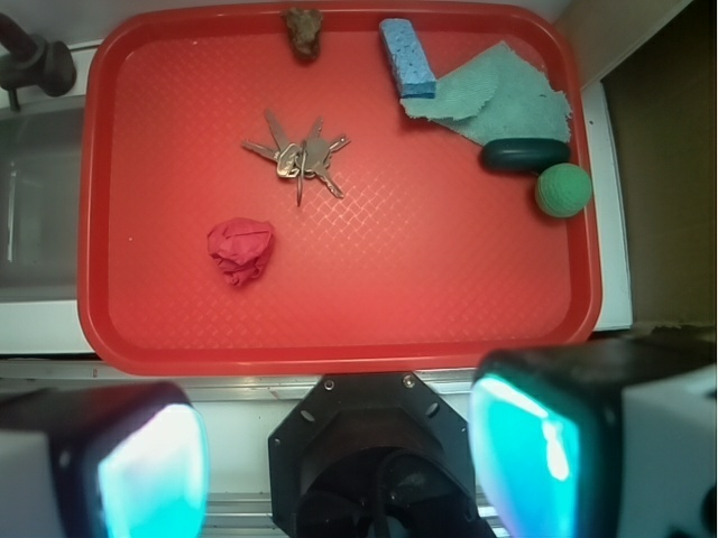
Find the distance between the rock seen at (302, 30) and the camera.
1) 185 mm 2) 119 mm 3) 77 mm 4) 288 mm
4
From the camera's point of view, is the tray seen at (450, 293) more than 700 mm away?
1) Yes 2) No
2
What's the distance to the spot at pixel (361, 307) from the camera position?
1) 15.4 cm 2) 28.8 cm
2
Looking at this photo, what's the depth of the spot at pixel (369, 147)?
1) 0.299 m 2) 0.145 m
1
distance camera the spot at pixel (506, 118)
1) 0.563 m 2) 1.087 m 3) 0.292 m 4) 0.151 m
3
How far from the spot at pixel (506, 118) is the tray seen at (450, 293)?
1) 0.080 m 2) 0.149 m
2
